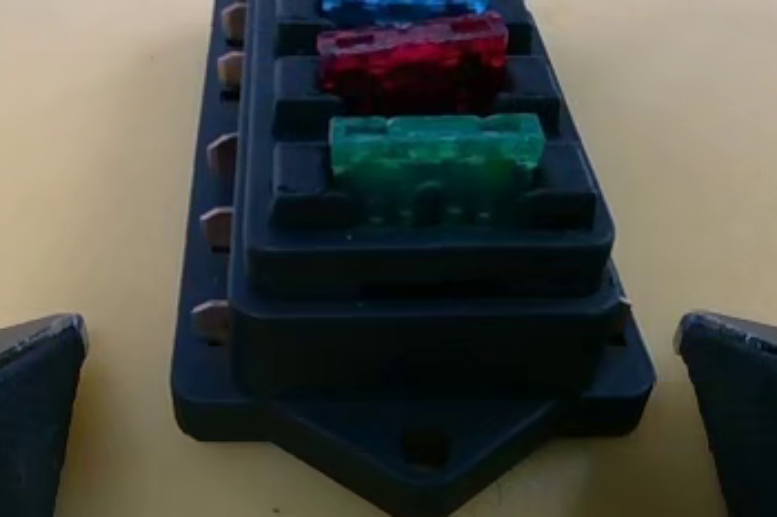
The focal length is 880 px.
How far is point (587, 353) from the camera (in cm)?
8.9
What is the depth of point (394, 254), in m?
0.09
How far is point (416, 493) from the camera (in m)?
0.09
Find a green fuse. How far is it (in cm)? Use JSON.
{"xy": [416, 169], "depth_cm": 8.8}
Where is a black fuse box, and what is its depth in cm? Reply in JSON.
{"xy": [405, 358], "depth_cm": 8.9}
